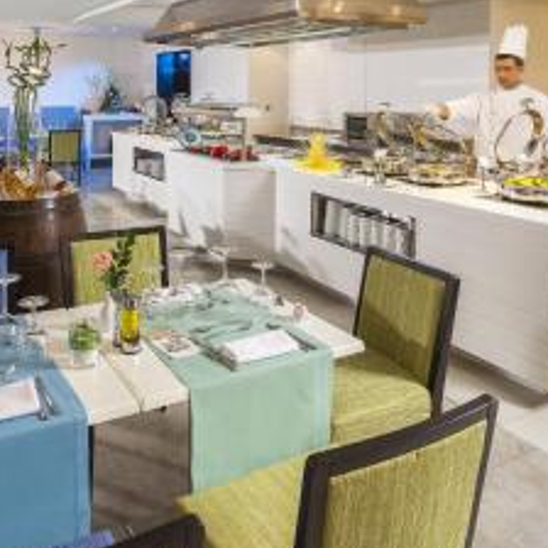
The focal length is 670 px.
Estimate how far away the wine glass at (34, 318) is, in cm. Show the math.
Opposite edges: (32, 295), (32, 336)
Real span ≈ 13.1 cm
Span in pixels = 336 - 295 = 41 px
Distance = focal length × real span / span in pixels = 670 × 13.1 / 41 = 214.1 cm
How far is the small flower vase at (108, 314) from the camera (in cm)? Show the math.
Opposite edges: (111, 293), (107, 342)
Real span ≈ 16.3 cm
Span in pixels = √((111 - 107)² + (342 - 293)²) = 49 px
Distance = focal length × real span / span in pixels = 670 × 16.3 / 49 = 222.9 cm
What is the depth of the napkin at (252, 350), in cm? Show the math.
Opposite edges: (219, 356), (294, 337)
Real span ≈ 24.0 cm
Span in pixels = √((294 - 219)² + (356 - 337)²) = 77 px
Distance = focal length × real span / span in pixels = 670 × 24.0 / 77 = 208.8 cm
